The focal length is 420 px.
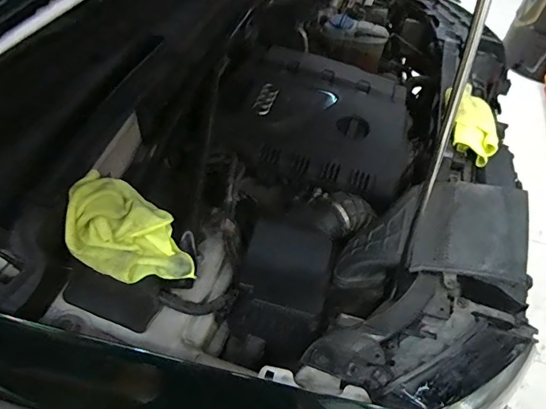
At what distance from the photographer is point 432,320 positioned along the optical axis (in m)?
0.745

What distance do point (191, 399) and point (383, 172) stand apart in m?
0.643

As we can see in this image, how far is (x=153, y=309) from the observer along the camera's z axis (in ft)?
2.162

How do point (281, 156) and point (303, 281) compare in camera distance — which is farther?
point (281, 156)

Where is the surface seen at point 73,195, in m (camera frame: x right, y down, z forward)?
(-0.318, -0.015, 0.677)

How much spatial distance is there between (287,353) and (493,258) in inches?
18.06

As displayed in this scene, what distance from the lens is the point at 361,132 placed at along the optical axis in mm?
1068

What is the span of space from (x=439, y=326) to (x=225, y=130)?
0.608 metres

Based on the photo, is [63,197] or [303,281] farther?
[303,281]

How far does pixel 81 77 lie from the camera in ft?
2.573

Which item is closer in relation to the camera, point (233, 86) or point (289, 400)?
point (289, 400)

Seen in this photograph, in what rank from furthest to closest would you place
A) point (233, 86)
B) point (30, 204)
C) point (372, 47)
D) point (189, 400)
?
point (372, 47)
point (233, 86)
point (189, 400)
point (30, 204)

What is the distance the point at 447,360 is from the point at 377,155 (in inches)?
20.29

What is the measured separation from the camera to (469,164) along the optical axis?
1016 millimetres

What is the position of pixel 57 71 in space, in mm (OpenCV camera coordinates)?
(-388, -239, 764)

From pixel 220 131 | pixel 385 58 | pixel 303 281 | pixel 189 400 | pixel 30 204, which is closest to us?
pixel 30 204

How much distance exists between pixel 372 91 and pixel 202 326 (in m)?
0.807

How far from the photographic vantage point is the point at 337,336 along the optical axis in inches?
26.37

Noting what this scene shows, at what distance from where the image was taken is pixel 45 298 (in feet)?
2.040

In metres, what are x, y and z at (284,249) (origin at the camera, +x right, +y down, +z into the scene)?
(0.023, 0.086, 0.799)

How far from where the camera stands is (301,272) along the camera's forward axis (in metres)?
0.792

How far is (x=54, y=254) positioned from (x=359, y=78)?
917 millimetres

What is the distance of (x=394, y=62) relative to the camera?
167.1cm
